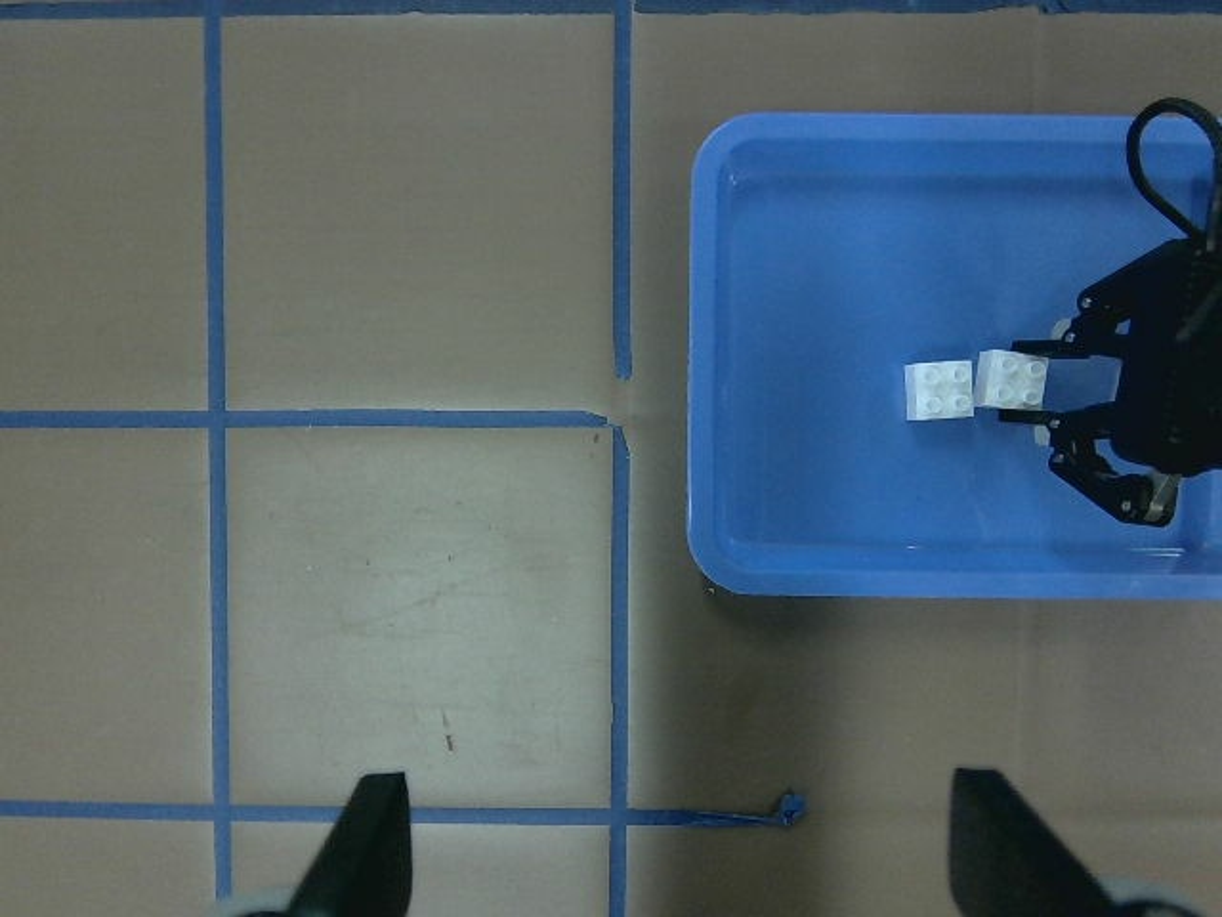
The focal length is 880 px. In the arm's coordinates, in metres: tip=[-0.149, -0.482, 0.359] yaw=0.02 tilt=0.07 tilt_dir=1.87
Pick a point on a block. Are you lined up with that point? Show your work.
Block: pixel (936, 386)
Going straight down, the gripper lands at: (649, 533)
Gap right in the image ≈ 0.163 m
Gap up in the image ≈ 0.085 m
Image right, in the arm's axes = (cos(yaw), sin(yaw)) = (cos(0.02), sin(0.02)) = (1.000, 0.020)
Image up, in the arm's axes = (-sin(yaw), cos(yaw)) = (-0.020, 1.000)
Move = gap right * image right + gap up * image up = 0.163 * (1.000, 0.020) + 0.085 * (-0.020, 1.000) = (0.161, 0.088) m
New position = tip + move = (-0.149, -0.482) + (0.161, 0.088) = (0.012, -0.394) m
Length of the move = sqrt(0.161^2 + 0.088^2) = 0.183 m
Lined up (within 0.02 m)? 0.183 >= 0.02, so no
